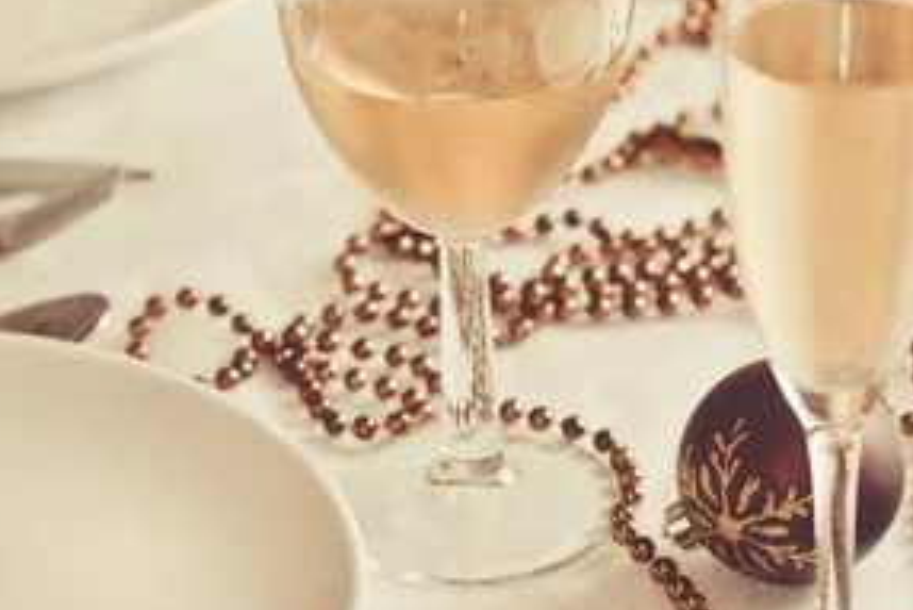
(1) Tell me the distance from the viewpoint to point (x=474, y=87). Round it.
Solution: I'd estimate 76 cm.
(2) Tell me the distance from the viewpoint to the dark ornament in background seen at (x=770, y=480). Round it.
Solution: I'd estimate 76 cm.
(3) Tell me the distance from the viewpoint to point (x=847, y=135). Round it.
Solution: I'd estimate 66 cm.
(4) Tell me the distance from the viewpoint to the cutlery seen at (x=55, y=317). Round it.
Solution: I'd estimate 87 cm.
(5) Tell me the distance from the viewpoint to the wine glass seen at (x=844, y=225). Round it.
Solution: I'd estimate 66 cm.
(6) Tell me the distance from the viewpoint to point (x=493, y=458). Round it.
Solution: I'd estimate 83 cm.
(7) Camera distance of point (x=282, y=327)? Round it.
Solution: Maybe 88 cm.
